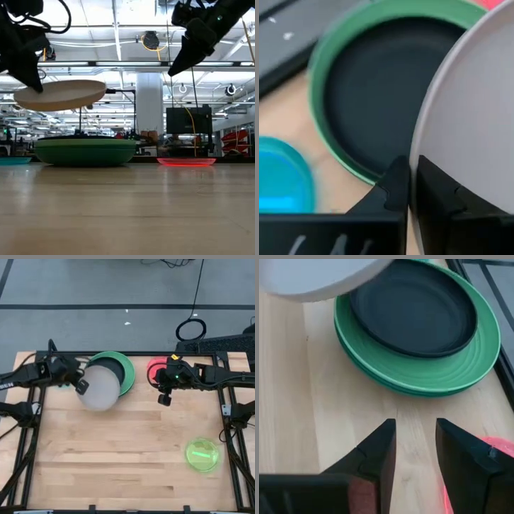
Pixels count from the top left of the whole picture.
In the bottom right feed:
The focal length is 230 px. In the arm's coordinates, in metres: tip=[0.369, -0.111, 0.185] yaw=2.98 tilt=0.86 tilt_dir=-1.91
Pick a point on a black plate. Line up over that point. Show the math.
Black plate: pixel (413, 308)
Going straight down, the gripper lands at: (369, 475)
Gap right in the picture: about 0.052 m
Gap up in the picture: about 0.240 m
Picture right, in the arm's axes = (cos(yaw), sin(yaw)) = (cos(2.98), sin(2.98)) = (-0.987, 0.161)
Picture up, in the arm's axes = (-sin(yaw), cos(yaw)) = (-0.161, -0.987)
Move = gap right * picture right + gap up * picture up = 0.052 * (-0.987, 0.161) + 0.240 * (-0.161, -0.987) = (-0.090, -0.229) m
Goal = tip + move = (0.369, -0.111) + (-0.090, -0.229) = (0.279, -0.340) m
Distance to move = sqrt((-0.090)^2 + (-0.229)^2) = 0.246 m
Lined up before moving (within 0.02 m)? 0.246 >= 0.02, so no
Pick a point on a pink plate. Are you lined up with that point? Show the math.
Pink plate: pixel (509, 446)
Going straight down, the gripper lands at: (369, 475)
Gap right in the picture: about 0.203 m
Gap up in the picture: about 0.044 m
Picture right, in the arm's axes = (cos(yaw), sin(yaw)) = (cos(2.98), sin(2.98)) = (-0.987, 0.161)
Picture up, in the arm's axes = (-sin(yaw), cos(yaw)) = (-0.161, -0.987)
Move = gap right * picture right + gap up * picture up = 0.203 * (-0.987, 0.161) + 0.044 * (-0.161, -0.987) = (-0.207, -0.011) m
Goal = tip + move = (0.369, -0.111) + (-0.207, -0.011) = (0.162, -0.122) m
Distance to move = sqrt((-0.207)^2 + (-0.011)^2) = 0.207 m
Lined up (within 0.02 m)? 0.207 >= 0.02, so no
